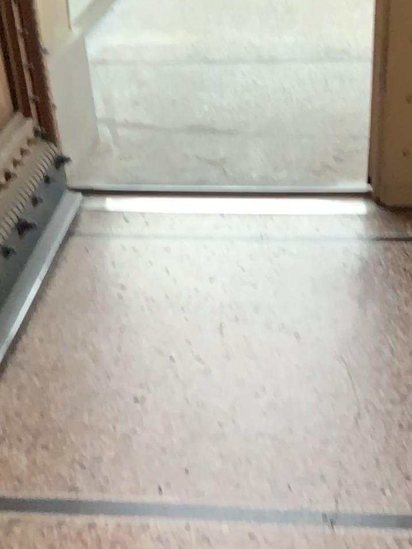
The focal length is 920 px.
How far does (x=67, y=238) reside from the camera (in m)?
3.26

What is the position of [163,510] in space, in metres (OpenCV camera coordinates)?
(-0.10, 0.53, 2.03)

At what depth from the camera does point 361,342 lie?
8.35ft

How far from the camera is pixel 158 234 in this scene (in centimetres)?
325

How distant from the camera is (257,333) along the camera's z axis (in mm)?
2634

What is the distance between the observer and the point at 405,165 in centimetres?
331

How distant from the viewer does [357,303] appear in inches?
108

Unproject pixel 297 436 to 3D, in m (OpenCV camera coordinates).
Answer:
(0.22, 0.40, 2.22)

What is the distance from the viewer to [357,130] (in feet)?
13.1

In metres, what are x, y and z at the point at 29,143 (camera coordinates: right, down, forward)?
(-0.57, -0.42, 3.07)

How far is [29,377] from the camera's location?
2.51 m

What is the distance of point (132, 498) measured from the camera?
2071 mm
